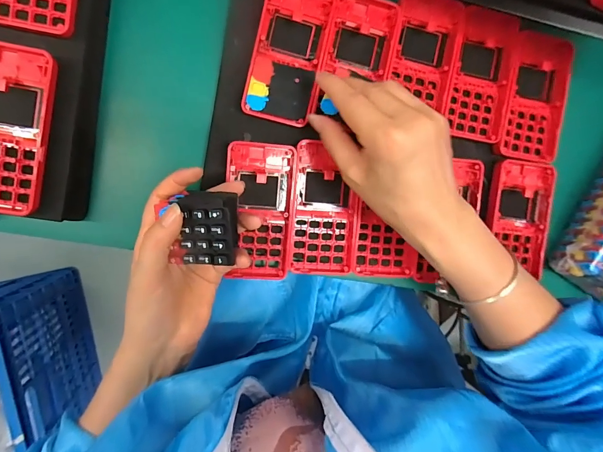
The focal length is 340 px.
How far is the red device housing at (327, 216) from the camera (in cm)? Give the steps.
Endpoints: (320, 140), (310, 274)
Actual span ≈ 12.4 cm
Span in pixels = √((320 − 310)² + (274 − 140)²) = 134 px
Depth = focal length × actual span ÷ span in pixels = 340 × 12.4 ÷ 134 = 31.5 cm
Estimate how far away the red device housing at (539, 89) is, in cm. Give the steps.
Endpoints: (547, 34), (524, 160)
Actual span ≈ 12.8 cm
Span in pixels = √((547 − 524)² + (160 − 34)²) = 128 px
Depth = focal length × actual span ÷ span in pixels = 340 × 12.8 ÷ 128 = 34.0 cm
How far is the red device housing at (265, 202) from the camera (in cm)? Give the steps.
Endpoints: (262, 143), (255, 278)
Actual span ≈ 12.4 cm
Span in pixels = √((262 − 255)² + (278 − 143)²) = 135 px
Depth = focal length × actual span ÷ span in pixels = 340 × 12.4 ÷ 135 = 31.2 cm
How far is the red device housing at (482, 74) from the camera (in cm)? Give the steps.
Endpoints: (493, 10), (467, 139)
Actual span ≈ 12.8 cm
Span in pixels = √((493 − 467)² + (139 − 10)²) = 132 px
Depth = focal length × actual span ÷ span in pixels = 340 × 12.8 ÷ 132 = 33.0 cm
